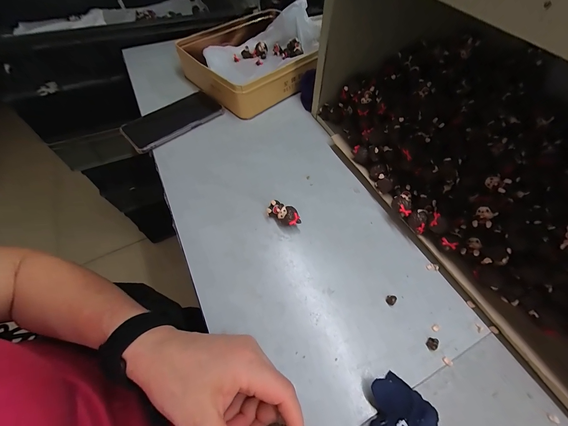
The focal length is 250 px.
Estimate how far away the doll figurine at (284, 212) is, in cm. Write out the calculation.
Opposite edges: (269, 205), (301, 222)
Physical size ≈ 4.7 cm
Size in the image = √((301 − 269)² + (222 − 205)²) = 36 px
Depth = focal length × physical size ÷ size in the image = 250 × 4.7 ÷ 36 = 32.6 cm
